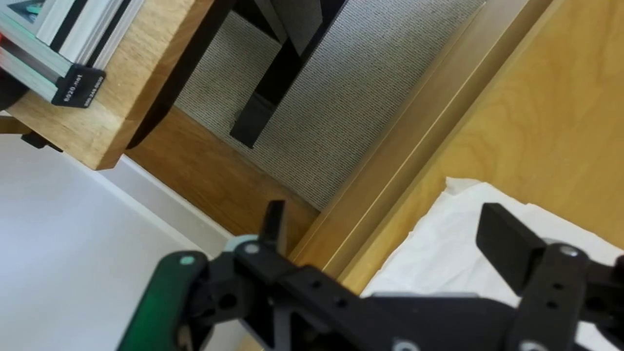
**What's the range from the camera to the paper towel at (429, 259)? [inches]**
Somewhere near 11.1 in.

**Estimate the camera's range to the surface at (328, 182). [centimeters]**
The camera is 107.3 cm from the surface at (328, 182).

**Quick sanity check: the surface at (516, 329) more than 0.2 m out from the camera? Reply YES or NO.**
NO

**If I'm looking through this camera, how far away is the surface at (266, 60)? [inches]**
About 41.7 in from the camera.

